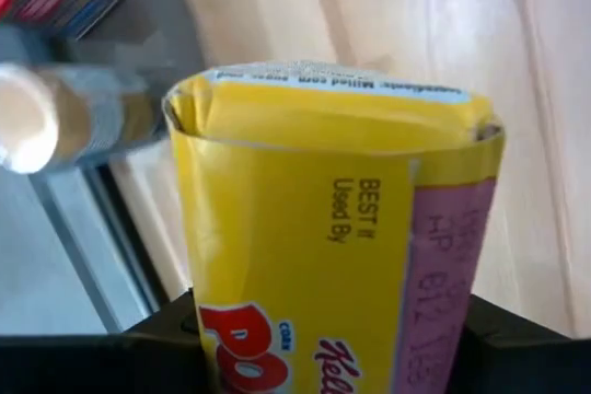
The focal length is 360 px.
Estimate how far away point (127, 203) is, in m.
0.343
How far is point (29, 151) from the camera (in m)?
0.205
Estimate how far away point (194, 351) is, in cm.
5.4
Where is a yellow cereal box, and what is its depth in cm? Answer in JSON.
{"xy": [338, 158], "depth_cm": 4.6}
